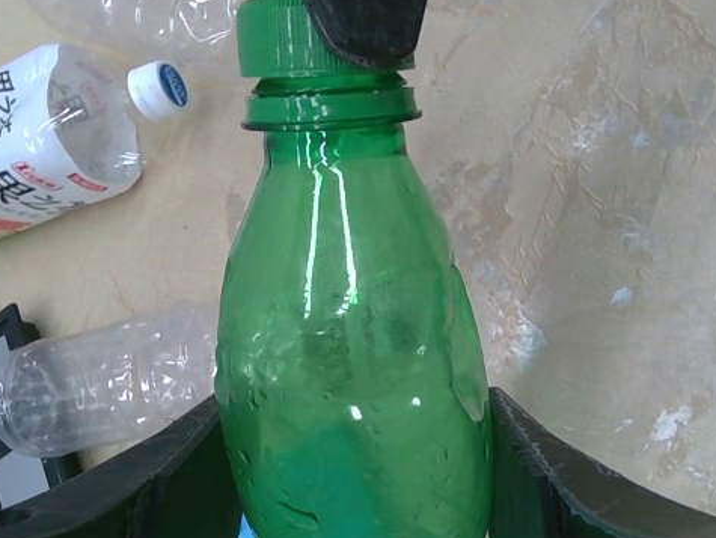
Question: Quick one: point 315,305 nearer the lens than point 168,133?
Answer: Yes

Question: In this photo, does point 293,178 lie less than 20 cm from the point the shot was taken from?
Answer: Yes

Question: Calculate the distance from point 168,133 to point 166,357. In centimetres, please. No need to be exact.
Answer: The distance is about 17 cm.

Question: From this vantage point, how far off is point 386,327 (centimetres)? No need to be exact.
Answer: Maybe 10 cm.

Question: Depth-wise, which is further back, point 166,357 or point 15,493?
Answer: Farther: point 15,493

